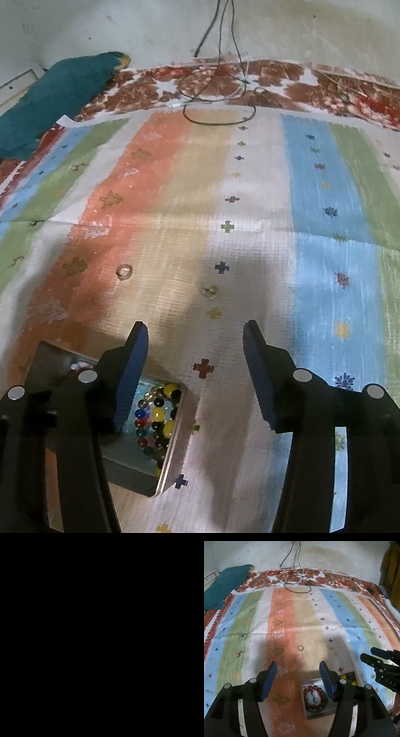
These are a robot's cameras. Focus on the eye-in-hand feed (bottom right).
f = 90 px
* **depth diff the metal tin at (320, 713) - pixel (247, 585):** -38.4 centimetres
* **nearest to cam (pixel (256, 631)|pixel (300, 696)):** pixel (300, 696)
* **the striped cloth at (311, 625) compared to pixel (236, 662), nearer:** pixel (236, 662)
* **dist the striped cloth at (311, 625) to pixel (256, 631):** 21.4 centimetres
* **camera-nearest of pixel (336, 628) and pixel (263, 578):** pixel (336, 628)
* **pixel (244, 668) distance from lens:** 23.3 centimetres
